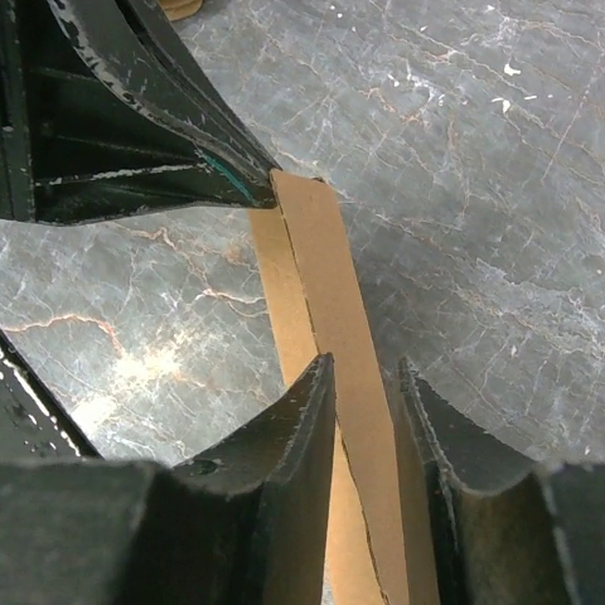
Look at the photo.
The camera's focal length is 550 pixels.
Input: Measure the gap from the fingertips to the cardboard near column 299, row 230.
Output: Roughly 6.7 cm.
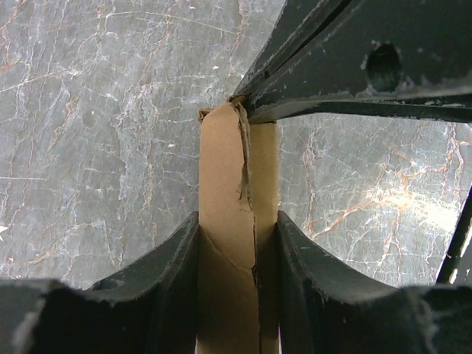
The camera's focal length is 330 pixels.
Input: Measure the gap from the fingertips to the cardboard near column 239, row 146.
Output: Roughly 4.7 cm.
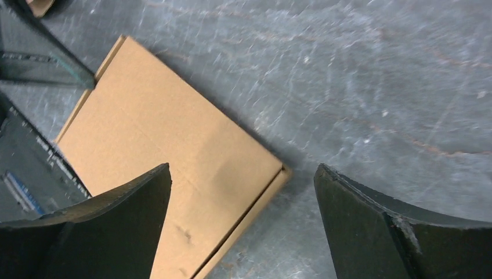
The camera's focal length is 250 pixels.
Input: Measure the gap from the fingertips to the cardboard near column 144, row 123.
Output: Roughly 11.0 cm.
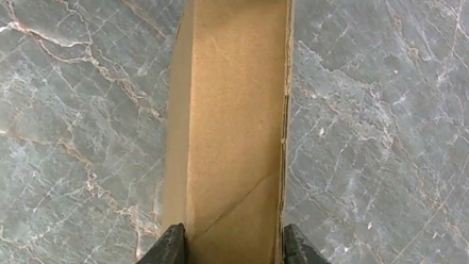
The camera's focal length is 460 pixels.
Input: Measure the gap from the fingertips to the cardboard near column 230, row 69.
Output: Roughly 5.2 cm.
